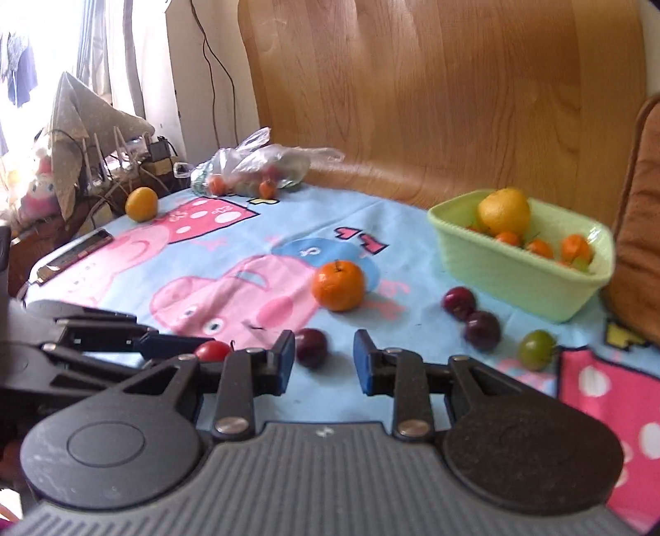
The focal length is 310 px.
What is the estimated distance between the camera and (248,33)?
1.797ft

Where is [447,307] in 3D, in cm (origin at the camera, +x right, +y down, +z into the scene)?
(9.1, 3.0, 21.1)

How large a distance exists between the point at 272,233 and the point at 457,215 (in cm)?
21.8

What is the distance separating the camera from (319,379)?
18.2 centimetres

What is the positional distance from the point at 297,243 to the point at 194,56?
0.678 metres

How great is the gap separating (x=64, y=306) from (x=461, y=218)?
369 millimetres

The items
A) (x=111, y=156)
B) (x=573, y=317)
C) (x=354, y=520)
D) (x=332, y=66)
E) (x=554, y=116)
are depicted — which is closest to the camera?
(x=354, y=520)

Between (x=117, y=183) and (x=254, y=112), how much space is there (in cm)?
41.3

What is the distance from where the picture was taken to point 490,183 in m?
0.371

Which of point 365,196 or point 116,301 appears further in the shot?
point 365,196

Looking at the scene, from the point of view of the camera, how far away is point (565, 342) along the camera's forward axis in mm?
170

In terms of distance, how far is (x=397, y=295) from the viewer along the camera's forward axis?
24.8 centimetres

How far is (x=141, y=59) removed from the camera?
0.751 meters

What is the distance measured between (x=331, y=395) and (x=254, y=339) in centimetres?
7.7

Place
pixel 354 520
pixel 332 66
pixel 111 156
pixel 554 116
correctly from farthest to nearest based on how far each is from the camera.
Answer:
pixel 111 156, pixel 332 66, pixel 554 116, pixel 354 520

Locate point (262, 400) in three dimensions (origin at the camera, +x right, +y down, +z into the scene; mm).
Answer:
(-37, 81, 171)

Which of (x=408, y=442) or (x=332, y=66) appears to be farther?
(x=332, y=66)

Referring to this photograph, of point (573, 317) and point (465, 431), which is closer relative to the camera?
point (465, 431)

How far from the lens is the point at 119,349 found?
165 millimetres

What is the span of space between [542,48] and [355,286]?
34.3 centimetres

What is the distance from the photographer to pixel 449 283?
252mm

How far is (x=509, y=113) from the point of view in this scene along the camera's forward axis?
29.8cm

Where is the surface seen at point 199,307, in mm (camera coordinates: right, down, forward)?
(-107, 35, 247)
